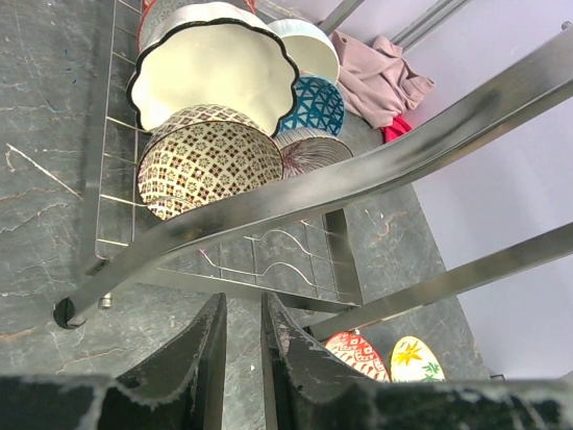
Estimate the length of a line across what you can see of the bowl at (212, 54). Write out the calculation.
Real size ~ 12.7 cm
Edge pixels: (136, 64), (297, 70)
Size in pixels = sqrt((297 - 136)**2 + (70 - 64)**2) = 161 px
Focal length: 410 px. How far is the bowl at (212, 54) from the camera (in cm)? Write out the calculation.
Distance = focal length * real size / size in pixels = 410 * 12.7 / 161 = 32.3 cm
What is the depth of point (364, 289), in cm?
57.3
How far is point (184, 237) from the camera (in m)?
0.197
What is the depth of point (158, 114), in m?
0.351
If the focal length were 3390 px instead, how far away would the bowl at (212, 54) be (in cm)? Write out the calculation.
Distance = focal length * real size / size in pixels = 3390 * 12.7 / 161 = 267.4 cm
